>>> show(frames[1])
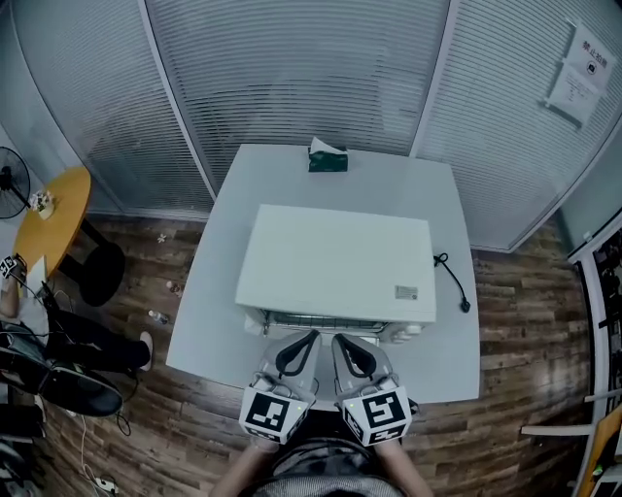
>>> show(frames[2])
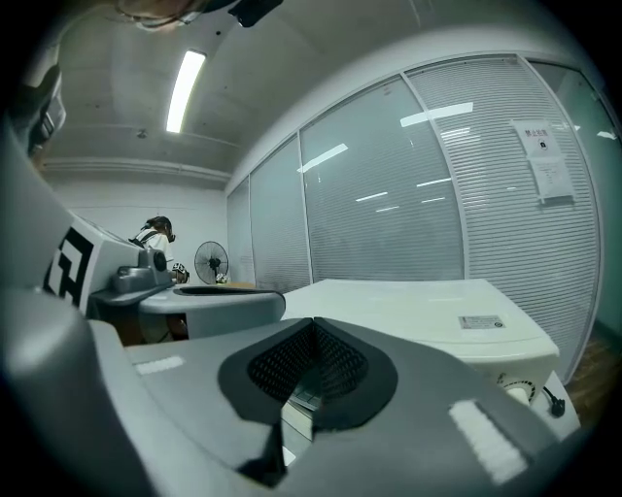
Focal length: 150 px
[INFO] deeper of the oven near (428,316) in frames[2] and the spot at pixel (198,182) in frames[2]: The spot at pixel (198,182) in frames[2].
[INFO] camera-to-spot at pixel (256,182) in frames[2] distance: 1.81 m.
